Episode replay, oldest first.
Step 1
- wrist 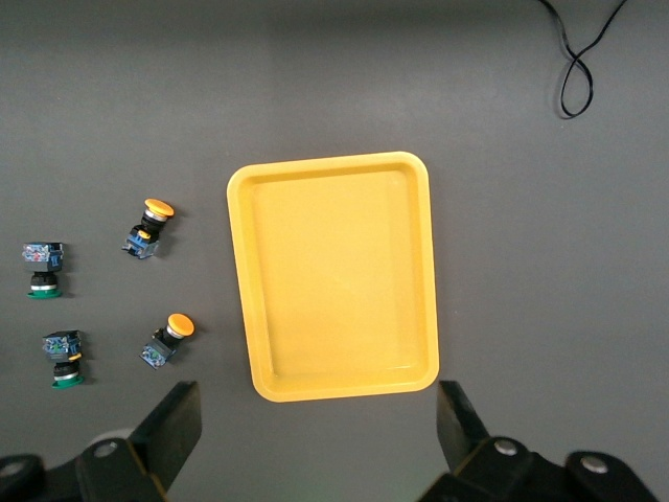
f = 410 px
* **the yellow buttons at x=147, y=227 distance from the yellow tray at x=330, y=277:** 25.7cm.
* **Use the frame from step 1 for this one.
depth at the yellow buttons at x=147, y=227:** 54.4cm.
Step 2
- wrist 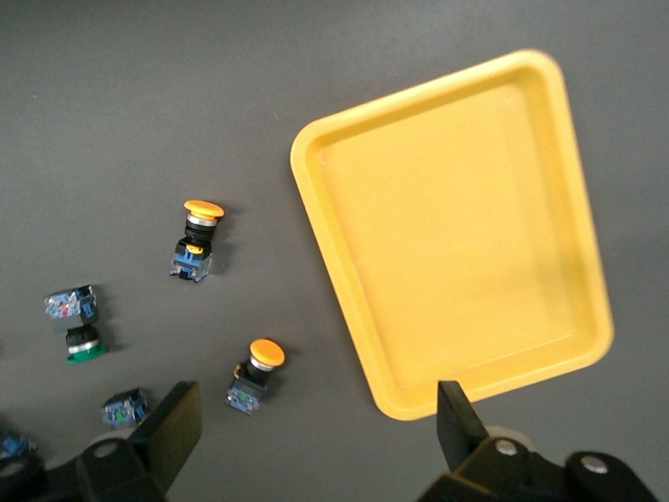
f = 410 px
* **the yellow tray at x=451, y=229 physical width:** 26.7cm.
